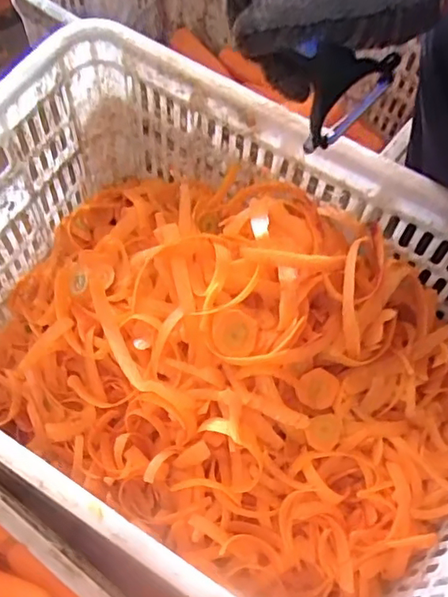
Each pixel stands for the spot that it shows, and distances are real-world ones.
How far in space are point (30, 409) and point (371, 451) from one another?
39.9 centimetres

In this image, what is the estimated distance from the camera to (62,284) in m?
0.679

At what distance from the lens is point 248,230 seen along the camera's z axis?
0.632 m

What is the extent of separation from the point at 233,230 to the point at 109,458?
0.923 ft

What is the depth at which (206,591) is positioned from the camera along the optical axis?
354 mm

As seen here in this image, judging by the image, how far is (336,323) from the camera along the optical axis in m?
0.583

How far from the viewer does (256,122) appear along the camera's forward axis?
60.3 centimetres

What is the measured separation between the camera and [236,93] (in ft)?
1.983

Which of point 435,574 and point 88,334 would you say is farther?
point 88,334

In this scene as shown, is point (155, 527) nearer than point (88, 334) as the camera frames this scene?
Yes

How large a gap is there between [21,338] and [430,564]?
551 millimetres

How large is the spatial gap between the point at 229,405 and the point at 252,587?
0.197m

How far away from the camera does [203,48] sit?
108.1 centimetres

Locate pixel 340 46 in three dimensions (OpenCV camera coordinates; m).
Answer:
(0.064, -0.134, 0.372)

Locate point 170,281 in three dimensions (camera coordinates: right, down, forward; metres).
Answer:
(-0.059, -0.009, 0.623)

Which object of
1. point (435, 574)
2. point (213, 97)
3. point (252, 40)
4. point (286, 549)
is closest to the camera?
point (252, 40)

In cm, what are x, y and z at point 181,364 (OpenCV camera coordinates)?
(-4.4, 7.4, 57.9)

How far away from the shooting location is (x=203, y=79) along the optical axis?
61.2cm

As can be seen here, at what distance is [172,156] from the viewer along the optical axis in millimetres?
739

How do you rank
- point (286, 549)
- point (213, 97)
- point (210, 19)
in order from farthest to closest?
point (210, 19) → point (213, 97) → point (286, 549)

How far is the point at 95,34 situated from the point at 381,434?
1.652 feet

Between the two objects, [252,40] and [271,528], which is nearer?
[252,40]

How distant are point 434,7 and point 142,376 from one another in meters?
0.391
